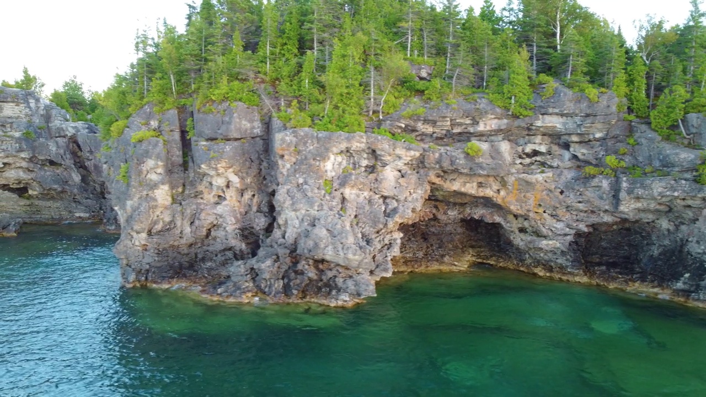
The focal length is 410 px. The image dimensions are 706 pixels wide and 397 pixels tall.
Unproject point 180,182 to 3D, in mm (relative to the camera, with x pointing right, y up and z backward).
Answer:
(-13670, 1290, -32531)

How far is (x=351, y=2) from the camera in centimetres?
4006

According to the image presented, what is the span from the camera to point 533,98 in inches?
1252

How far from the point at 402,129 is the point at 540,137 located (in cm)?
1100

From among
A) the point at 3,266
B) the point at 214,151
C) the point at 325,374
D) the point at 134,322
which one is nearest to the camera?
the point at 325,374

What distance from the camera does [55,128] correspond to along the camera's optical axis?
52.1 metres

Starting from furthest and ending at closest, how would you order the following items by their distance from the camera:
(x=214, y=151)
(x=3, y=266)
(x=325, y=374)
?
(x=3, y=266) → (x=214, y=151) → (x=325, y=374)

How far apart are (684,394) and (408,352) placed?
492 inches

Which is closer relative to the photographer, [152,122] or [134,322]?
[134,322]

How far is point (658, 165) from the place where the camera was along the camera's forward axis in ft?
95.1

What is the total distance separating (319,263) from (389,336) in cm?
768

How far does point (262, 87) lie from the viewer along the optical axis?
33.0m

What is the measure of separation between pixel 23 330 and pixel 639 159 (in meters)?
42.6

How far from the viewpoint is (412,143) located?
100 ft

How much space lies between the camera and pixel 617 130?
30.9 metres

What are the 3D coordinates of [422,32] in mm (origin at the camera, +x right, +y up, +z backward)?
(6395, 15241, -37594)

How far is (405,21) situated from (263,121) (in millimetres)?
16358

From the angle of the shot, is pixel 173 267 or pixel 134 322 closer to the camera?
pixel 134 322

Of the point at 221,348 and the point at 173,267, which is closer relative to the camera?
the point at 221,348

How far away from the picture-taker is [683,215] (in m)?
28.5

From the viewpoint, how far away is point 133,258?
31.3 m

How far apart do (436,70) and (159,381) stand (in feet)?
99.5

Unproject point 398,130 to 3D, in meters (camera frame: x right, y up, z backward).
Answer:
(3.55, 5.27, -32.00)
